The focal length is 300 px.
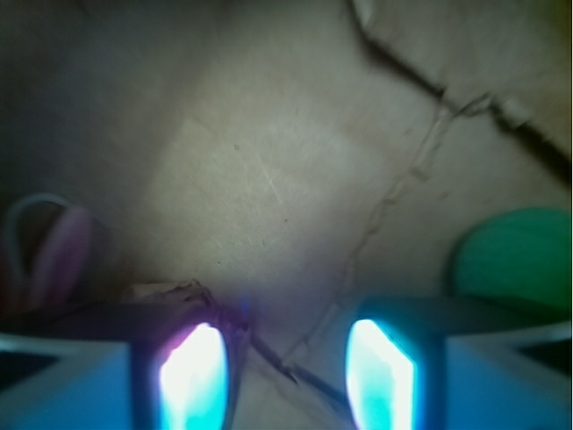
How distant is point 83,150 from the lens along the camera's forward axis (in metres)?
0.09

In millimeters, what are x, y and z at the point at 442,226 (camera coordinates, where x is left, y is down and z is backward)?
(-55, 2, -94)

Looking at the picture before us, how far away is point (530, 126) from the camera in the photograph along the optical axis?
8.4 cm

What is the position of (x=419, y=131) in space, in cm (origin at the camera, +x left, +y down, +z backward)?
(-4.9, -2.9, -9.6)

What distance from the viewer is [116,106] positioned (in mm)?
90

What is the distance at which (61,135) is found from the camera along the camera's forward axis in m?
0.08

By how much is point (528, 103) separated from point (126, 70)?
13.0 cm

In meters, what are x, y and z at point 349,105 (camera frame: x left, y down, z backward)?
(-0.026, -0.038, -0.098)

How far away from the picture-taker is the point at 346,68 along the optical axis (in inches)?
3.89

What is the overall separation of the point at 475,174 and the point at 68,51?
5.06 inches

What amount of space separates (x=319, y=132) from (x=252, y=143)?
0.02 m

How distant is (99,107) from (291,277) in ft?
0.26

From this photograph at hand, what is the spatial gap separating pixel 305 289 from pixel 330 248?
0.02 metres

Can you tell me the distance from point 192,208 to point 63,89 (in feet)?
0.17

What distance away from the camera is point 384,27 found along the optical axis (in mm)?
86

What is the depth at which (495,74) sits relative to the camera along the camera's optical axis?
0.09 m

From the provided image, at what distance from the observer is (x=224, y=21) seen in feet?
0.33

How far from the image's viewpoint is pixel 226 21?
0.10 metres
